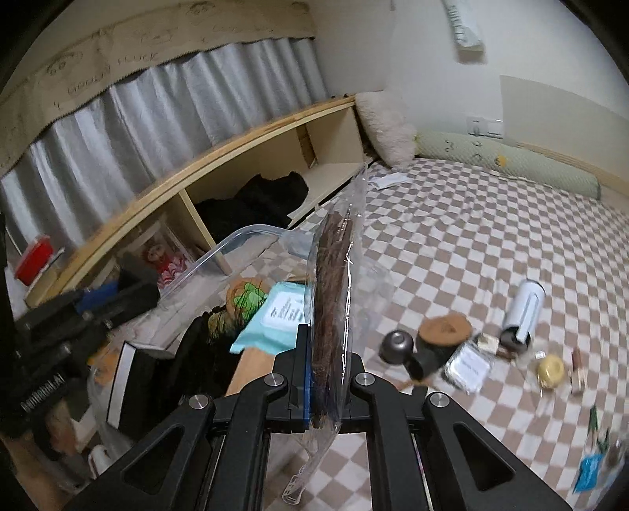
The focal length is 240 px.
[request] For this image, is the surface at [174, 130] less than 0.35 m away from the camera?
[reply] No
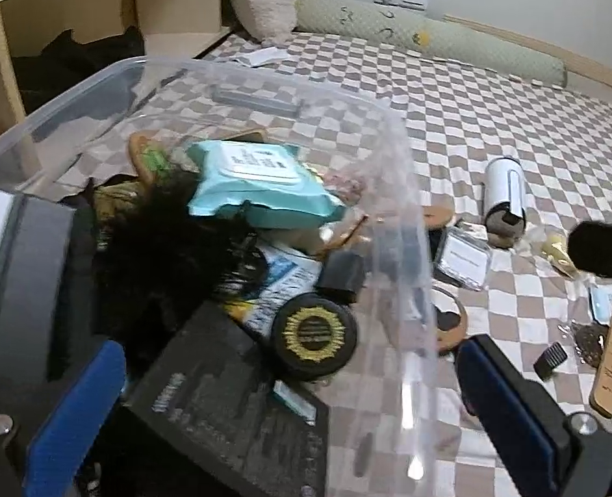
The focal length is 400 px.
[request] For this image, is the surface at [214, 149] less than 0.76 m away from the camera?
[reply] Yes
